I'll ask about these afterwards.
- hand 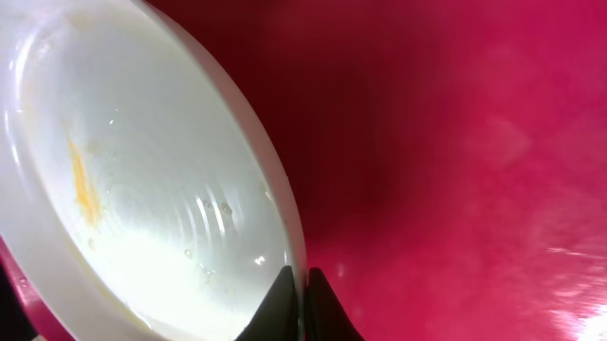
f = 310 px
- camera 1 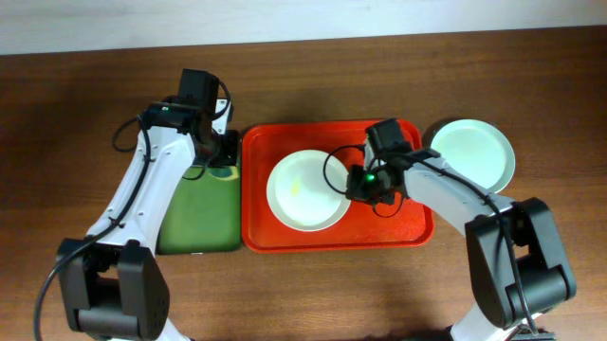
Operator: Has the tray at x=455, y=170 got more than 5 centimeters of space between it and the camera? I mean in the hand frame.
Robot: Yes
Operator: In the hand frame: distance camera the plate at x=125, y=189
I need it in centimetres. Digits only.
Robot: 13.4
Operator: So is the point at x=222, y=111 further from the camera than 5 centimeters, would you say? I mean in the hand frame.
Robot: Yes
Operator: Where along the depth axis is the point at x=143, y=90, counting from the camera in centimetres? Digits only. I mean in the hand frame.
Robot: 11.1
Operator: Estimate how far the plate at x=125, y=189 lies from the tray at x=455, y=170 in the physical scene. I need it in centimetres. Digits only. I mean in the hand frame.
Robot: 13.0
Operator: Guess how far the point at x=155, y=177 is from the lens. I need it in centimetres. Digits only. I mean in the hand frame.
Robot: 12.4
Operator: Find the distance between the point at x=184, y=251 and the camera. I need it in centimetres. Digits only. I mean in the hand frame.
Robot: 12.9
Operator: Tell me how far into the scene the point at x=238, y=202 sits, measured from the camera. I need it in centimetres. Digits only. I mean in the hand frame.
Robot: 10.9
